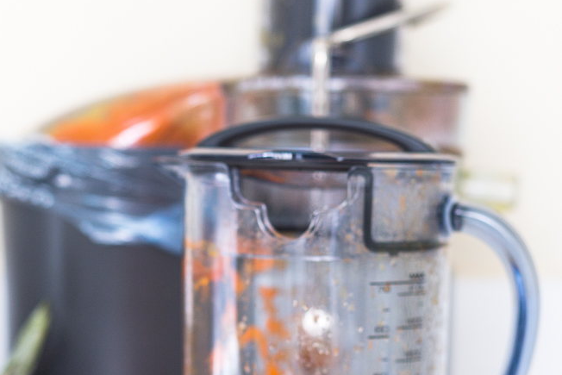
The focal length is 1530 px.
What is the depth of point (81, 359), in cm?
84.4
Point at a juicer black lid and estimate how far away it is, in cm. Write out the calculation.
Location: (308, 155)
Endpoints: (182, 151), (454, 157)
Size in the image = sqrt((454 - 182)^2 + (157 - 151)^2) = 272 px
Real size ≈ 12.2 cm
Distance = focal length * real size / size in the image = 1530 * 12.2 / 272 = 68.6 cm
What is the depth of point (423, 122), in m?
0.82
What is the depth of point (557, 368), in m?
1.04
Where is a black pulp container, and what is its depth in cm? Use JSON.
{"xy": [92, 326], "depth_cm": 83.6}
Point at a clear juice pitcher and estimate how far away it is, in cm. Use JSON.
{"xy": [338, 369], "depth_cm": 68.1}
